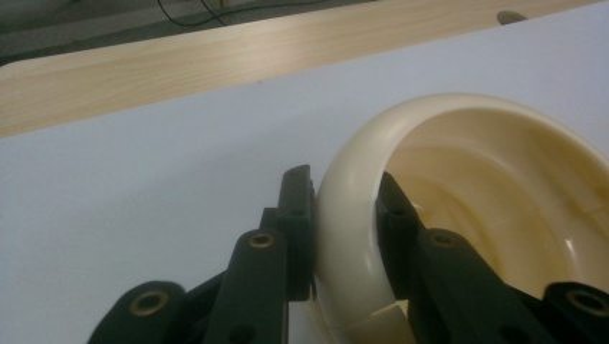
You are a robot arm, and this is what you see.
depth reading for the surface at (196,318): 6.4 cm.
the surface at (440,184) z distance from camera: 17.1 cm.
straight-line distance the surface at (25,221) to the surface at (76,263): 4.1 cm.
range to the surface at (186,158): 20.9 cm.
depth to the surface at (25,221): 17.6 cm.
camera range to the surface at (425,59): 29.5 cm.
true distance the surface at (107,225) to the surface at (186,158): 6.1 cm.
